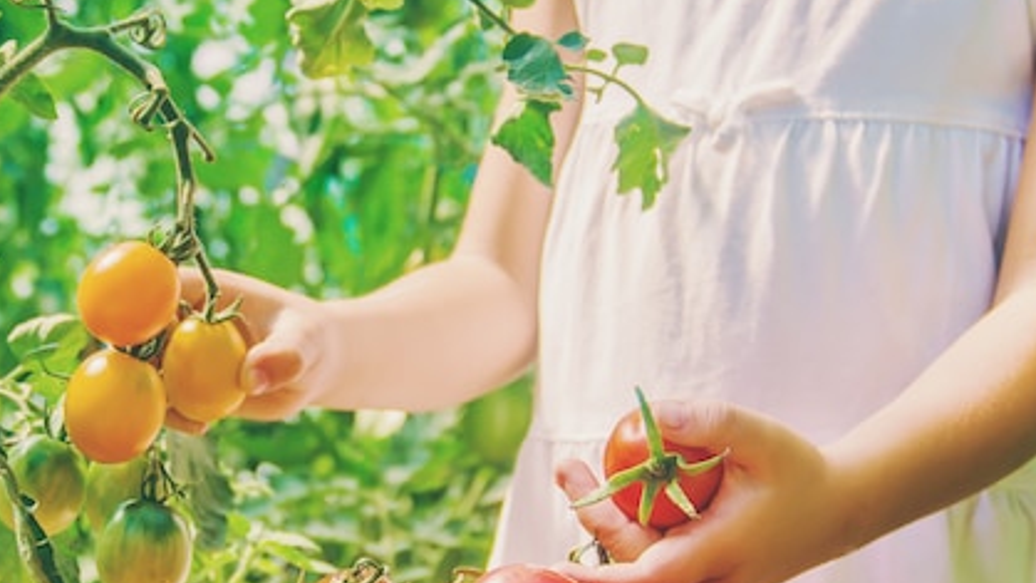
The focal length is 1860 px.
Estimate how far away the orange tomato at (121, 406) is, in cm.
102.4
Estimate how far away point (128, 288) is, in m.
1.022
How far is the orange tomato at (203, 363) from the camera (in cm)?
106.7
